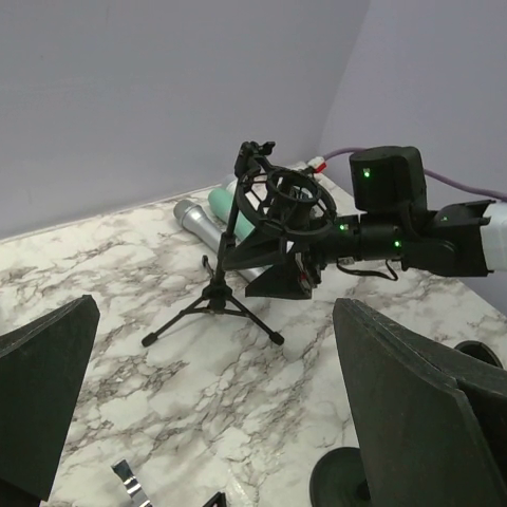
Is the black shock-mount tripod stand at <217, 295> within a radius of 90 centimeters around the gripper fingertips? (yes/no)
Yes.

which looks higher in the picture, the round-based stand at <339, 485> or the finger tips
The finger tips.

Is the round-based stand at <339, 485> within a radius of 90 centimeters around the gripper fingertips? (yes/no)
Yes.

